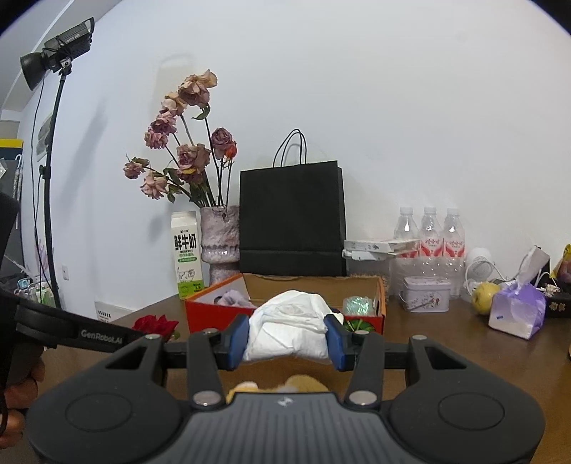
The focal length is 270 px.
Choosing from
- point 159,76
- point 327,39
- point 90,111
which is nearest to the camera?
point 327,39

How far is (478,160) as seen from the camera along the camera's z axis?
0.517 metres

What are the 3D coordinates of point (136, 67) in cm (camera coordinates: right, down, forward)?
(-67.8, -86.2, 82.7)

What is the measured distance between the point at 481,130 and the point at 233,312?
733 millimetres

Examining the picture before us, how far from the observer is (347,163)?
0.638 meters

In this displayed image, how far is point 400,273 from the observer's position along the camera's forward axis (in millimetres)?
584

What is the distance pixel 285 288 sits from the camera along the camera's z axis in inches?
23.71

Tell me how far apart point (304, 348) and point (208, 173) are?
736mm

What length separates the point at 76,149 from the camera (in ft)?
3.393

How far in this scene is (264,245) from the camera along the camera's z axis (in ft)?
2.048

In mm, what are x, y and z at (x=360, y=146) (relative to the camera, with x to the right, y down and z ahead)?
(189, -284, 620)

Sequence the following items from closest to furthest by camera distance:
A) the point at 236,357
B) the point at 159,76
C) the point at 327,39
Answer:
the point at 236,357 → the point at 327,39 → the point at 159,76

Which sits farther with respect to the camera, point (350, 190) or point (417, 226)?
point (350, 190)

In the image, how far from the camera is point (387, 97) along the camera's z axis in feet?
1.870

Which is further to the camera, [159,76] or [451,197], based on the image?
[159,76]

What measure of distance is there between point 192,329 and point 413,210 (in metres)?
0.564

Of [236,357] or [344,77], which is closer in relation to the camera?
[236,357]

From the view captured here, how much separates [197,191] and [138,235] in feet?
1.441

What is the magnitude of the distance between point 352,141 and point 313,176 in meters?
0.180

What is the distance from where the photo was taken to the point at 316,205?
0.564 meters

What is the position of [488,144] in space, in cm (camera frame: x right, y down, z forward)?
(53.1, -29.6, 49.6)

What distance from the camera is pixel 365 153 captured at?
2.024ft

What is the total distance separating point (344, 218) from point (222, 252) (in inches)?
12.45
